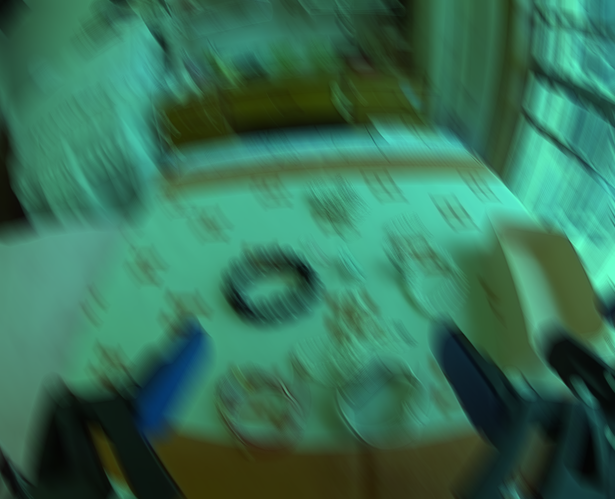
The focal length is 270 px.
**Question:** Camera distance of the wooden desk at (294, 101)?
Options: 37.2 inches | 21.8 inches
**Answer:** 37.2 inches

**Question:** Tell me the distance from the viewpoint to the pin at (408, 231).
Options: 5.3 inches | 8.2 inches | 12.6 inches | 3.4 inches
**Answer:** 12.6 inches

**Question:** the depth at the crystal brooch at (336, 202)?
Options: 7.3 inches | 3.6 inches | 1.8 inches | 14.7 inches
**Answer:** 14.7 inches

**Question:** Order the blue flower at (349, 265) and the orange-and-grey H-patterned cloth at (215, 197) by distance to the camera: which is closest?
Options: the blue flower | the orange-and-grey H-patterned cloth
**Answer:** the blue flower

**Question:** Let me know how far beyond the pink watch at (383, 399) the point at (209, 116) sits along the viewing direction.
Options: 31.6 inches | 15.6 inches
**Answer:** 31.6 inches

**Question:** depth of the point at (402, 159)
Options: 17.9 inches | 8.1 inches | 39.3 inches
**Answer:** 17.9 inches

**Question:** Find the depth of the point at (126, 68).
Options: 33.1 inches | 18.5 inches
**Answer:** 33.1 inches

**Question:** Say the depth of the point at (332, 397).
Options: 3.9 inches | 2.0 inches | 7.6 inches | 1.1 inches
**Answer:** 7.6 inches

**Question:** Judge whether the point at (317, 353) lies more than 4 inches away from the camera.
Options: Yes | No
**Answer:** Yes

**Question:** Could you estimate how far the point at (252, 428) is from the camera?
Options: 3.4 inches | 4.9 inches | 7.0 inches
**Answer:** 7.0 inches

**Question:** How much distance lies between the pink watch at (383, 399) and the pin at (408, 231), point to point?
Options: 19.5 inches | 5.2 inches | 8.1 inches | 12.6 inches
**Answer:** 8.1 inches

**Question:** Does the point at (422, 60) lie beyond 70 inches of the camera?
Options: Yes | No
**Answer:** No

